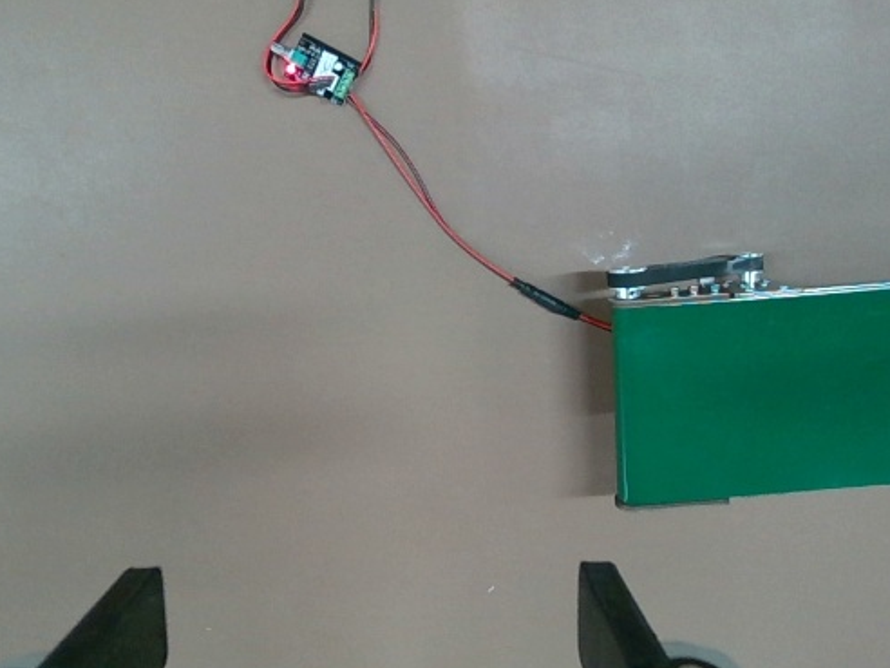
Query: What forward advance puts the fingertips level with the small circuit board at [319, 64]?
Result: about 37.2 cm
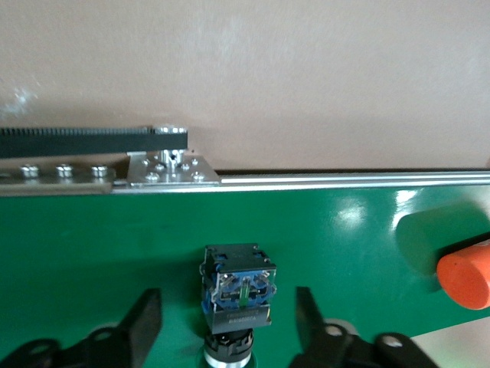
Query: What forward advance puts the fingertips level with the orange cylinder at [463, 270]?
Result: about 6.7 cm
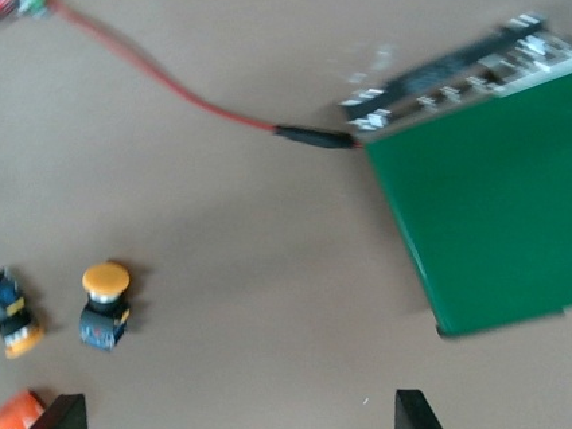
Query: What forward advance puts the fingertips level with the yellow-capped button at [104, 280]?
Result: about 28.6 cm
